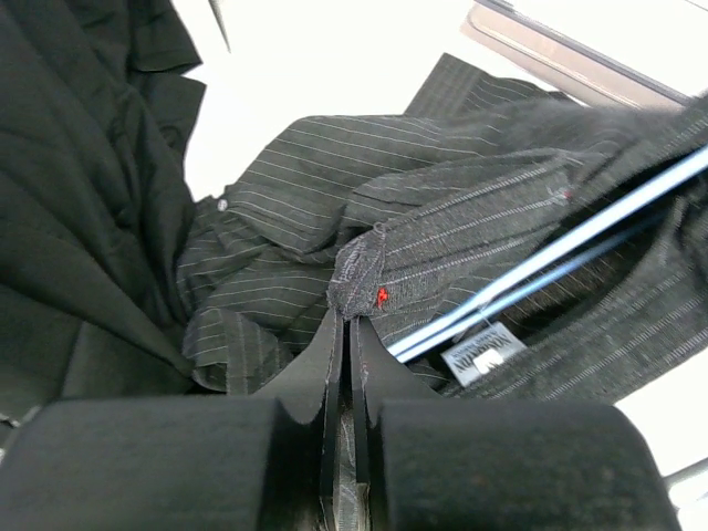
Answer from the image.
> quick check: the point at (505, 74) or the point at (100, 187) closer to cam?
point at (100, 187)
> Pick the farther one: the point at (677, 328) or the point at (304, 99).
point at (304, 99)
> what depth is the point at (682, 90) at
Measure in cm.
50.7
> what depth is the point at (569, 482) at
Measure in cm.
3.0
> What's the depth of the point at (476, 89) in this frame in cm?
49.2
